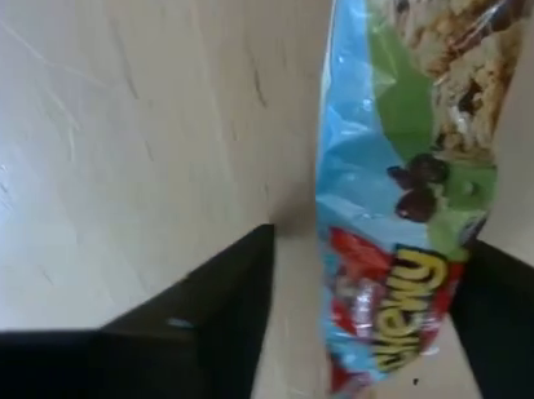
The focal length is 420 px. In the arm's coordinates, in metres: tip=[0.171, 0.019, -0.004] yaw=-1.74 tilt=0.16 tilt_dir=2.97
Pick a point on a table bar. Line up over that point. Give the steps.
Table bar: pixel (411, 167)
Spot straight below the gripper: (357, 243)
Error right in the picture ≈ 0.007 m
Error up in the picture ≈ 0.033 m
Picture right, in the arm's axes = (cos(yaw), sin(yaw)) = (cos(-1.74), sin(-1.74)) = (-0.168, -0.986)
Picture up, in the arm's axes = (-sin(yaw), cos(yaw)) = (0.986, -0.168)
Move = error right × picture right + error up × picture up = 0.007 × (-0.168, -0.986) + 0.033 × (0.986, -0.168) = (0.031, -0.012) m
Target = tip + move = (0.171, 0.019) + (0.031, -0.012) = (0.202, 0.007) m
Length of the move = √(0.031² + (-0.012)²) = 0.033 m
Lined up before moving (within 0.02 m)? 0.033 ≥ 0.02, so no
